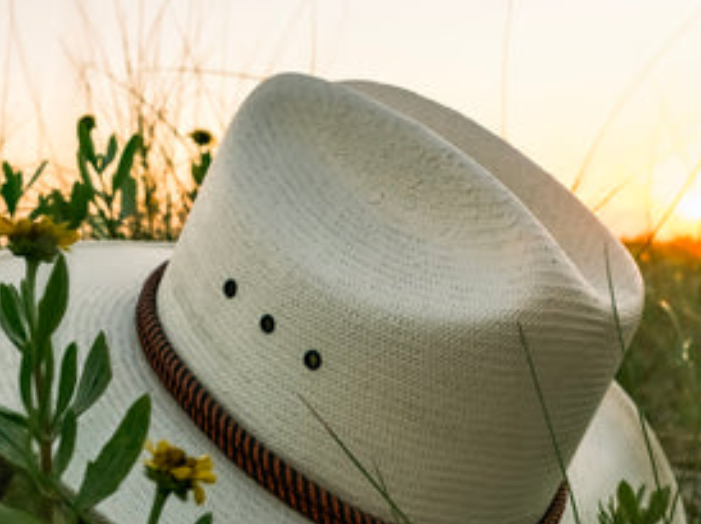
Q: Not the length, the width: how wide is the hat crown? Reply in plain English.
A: It's about 0.17 meters across.
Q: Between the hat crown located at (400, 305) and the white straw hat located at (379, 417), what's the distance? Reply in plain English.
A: It's about 0.05 meters.
